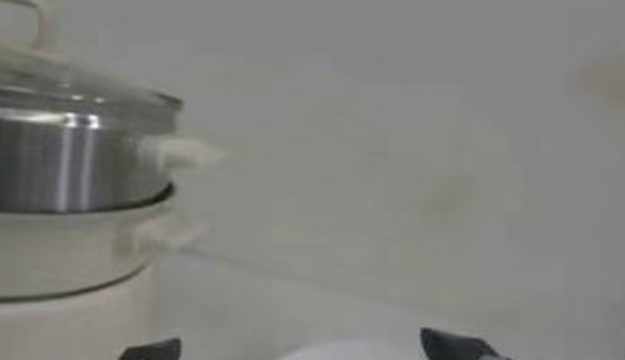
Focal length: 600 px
The camera depth at the point at (398, 31) is 0.736 meters.
The camera depth at the point at (24, 57) is 0.427 meters.
The camera depth at the point at (33, 102) is 0.348 meters.
